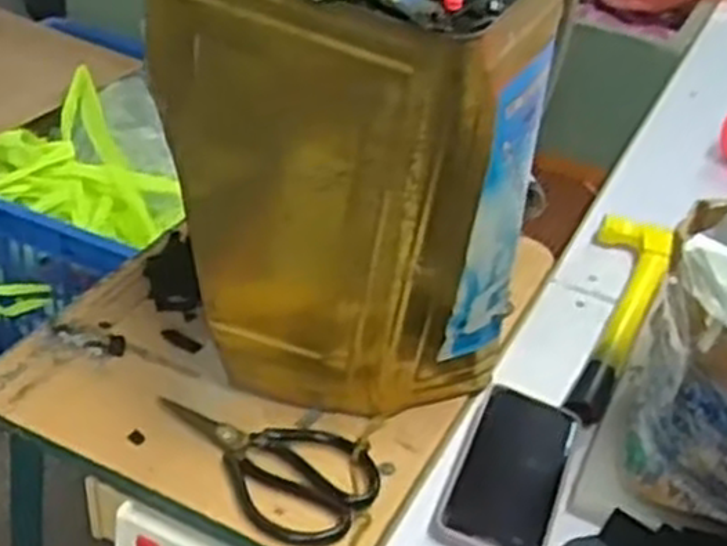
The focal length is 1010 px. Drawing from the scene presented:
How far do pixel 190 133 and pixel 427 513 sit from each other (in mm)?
311

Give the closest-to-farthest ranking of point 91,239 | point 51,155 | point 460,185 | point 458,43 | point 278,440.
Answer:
point 458,43 → point 460,185 → point 278,440 → point 91,239 → point 51,155

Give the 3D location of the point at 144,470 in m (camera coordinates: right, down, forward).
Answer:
(-0.156, 0.141, 0.709)

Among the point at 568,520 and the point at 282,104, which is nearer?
the point at 282,104

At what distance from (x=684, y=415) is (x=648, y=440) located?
0.137 feet

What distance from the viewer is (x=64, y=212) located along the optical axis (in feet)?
4.815

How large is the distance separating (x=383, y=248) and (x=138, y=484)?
0.784 ft

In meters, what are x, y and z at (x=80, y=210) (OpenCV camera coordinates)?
(-0.425, -0.094, 1.490)

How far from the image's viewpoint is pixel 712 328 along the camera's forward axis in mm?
637

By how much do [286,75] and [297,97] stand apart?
16 millimetres

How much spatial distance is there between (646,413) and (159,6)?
0.435 meters

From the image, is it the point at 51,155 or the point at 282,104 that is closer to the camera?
the point at 282,104

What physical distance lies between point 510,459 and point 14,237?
92.8 cm

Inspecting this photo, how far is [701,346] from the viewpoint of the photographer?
0.646 metres

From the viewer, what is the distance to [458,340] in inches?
30.02

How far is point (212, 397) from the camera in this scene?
0.769 m

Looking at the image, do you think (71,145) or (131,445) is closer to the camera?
(131,445)

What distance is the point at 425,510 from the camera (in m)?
0.705

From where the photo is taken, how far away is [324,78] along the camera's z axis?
2.050 feet

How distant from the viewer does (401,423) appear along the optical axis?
0.782m

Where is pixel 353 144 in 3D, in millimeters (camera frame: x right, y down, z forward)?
(-7, -81, 637)

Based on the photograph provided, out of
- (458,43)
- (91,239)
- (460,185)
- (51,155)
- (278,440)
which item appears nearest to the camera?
(458,43)

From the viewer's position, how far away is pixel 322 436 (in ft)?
2.411
